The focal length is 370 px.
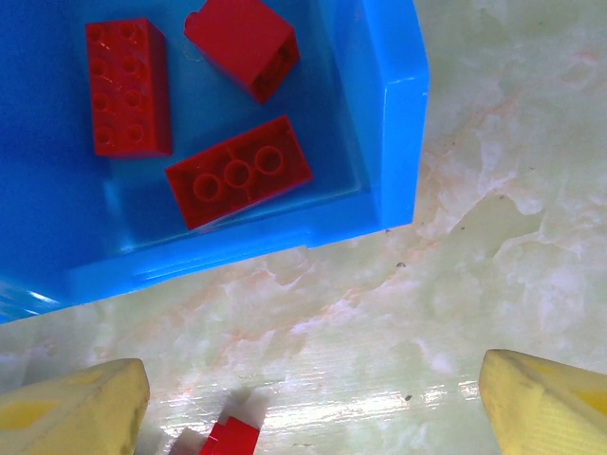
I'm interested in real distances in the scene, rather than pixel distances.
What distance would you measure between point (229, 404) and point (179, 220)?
0.11 metres

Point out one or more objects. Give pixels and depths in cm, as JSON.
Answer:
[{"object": "red lego", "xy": [232, 441], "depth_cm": 18.8}]

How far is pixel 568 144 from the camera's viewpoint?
0.18 metres

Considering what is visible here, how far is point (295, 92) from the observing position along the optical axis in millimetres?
191

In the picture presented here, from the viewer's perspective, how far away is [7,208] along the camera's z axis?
0.13 metres

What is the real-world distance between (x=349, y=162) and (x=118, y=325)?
15.7cm

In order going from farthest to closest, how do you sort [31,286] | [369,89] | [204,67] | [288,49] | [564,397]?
[204,67] > [288,49] > [31,286] > [369,89] > [564,397]

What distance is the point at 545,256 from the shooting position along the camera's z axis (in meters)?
0.19

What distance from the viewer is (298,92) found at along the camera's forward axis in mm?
191

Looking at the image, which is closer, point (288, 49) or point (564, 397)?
point (564, 397)

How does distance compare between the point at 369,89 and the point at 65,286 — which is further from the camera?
the point at 65,286

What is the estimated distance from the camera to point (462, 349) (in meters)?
0.19

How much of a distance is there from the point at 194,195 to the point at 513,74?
0.17 m

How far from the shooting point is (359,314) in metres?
0.20

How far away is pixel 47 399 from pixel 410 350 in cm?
16.7

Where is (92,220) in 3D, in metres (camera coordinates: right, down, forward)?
(-0.102, -0.004, 0.176)

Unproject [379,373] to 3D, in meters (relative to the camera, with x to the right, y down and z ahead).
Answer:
(0.040, 0.078, 0.198)

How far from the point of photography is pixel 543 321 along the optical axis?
190 mm
